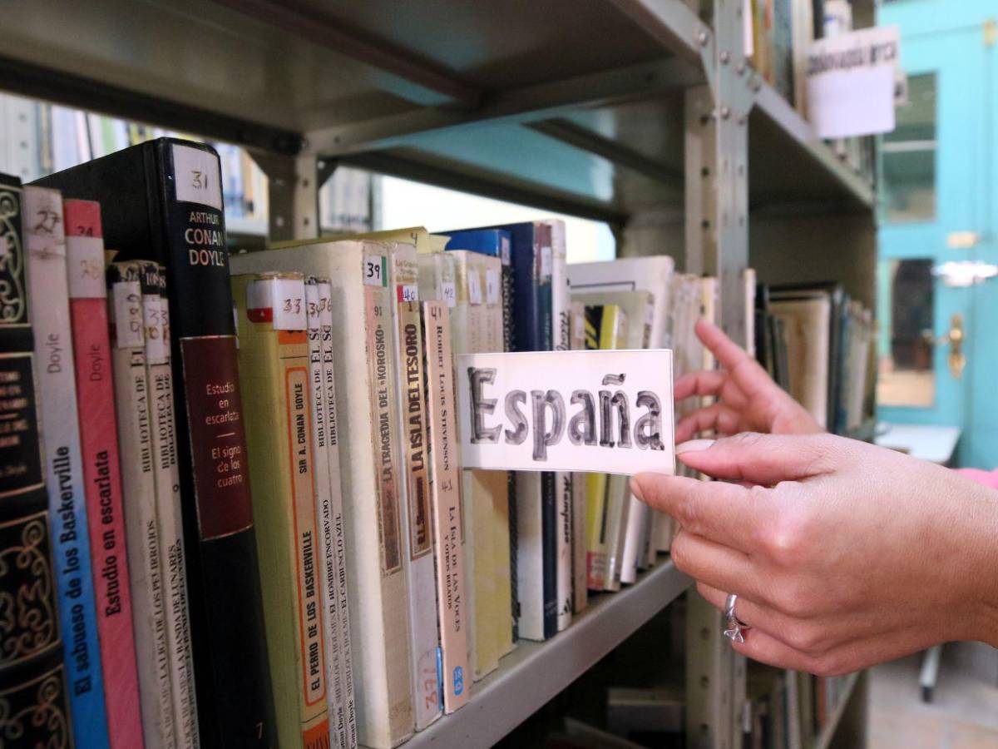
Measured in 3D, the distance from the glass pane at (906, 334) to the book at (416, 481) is 2.29 m.
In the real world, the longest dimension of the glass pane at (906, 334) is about 0.38 m.
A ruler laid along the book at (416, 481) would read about 0.21 m.
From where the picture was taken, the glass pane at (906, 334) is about 2.40 m away.
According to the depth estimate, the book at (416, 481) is 0.39 m from the camera.
